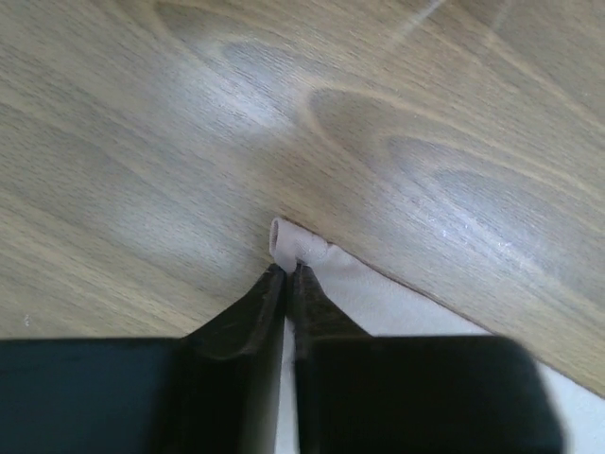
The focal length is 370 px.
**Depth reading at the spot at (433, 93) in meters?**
0.137 meters

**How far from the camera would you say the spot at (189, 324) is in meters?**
0.156 meters

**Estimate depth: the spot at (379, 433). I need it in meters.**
0.029 meters

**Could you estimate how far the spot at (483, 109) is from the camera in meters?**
0.139 meters

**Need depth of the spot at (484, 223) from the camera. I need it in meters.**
0.148 meters

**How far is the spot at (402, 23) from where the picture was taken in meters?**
0.132 meters

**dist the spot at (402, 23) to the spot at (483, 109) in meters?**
0.044 meters

